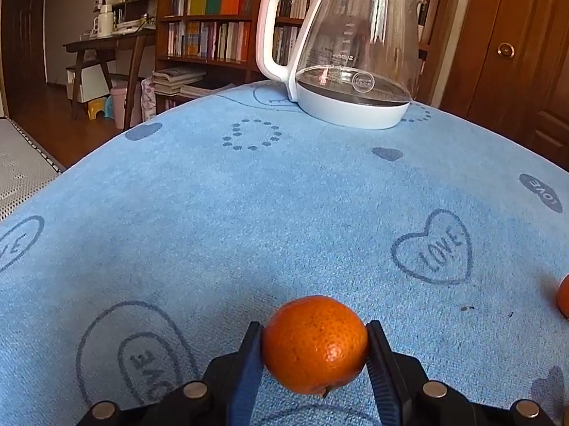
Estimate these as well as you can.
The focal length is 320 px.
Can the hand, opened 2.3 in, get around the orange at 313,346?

yes

